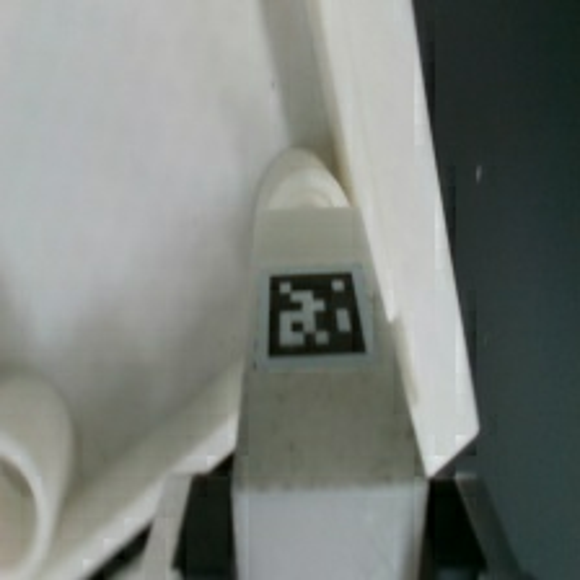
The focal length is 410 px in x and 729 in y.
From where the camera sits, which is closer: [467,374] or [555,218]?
[467,374]

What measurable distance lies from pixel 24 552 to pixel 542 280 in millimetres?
211

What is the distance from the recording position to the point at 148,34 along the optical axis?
0.454 ft

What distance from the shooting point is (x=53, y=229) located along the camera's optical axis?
5.72 inches

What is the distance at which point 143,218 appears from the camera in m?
0.149

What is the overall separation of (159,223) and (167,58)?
33 mm

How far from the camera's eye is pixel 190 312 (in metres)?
0.158

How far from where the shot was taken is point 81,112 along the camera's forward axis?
140 mm

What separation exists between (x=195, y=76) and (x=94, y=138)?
0.037 metres

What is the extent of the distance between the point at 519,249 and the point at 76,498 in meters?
0.189

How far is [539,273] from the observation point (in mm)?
181

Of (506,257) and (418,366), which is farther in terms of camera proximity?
(506,257)

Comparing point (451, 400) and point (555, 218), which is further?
point (555, 218)

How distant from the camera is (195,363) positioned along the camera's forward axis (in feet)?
0.530

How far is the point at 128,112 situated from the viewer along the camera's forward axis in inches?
5.59

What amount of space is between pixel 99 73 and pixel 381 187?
9.7cm

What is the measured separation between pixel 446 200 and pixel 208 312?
0.100 m

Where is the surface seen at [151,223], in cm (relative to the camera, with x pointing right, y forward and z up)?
(-5.2, 15.0, 1.3)

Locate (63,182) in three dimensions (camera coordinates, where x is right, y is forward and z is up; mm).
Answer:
(-80, 143, 20)

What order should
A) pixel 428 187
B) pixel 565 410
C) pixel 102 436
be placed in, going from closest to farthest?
pixel 428 187
pixel 102 436
pixel 565 410

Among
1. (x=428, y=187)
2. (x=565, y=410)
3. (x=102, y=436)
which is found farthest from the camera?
(x=565, y=410)

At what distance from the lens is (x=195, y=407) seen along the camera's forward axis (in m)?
0.164

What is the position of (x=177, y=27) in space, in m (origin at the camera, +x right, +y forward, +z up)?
(-0.040, 0.139, 0.049)
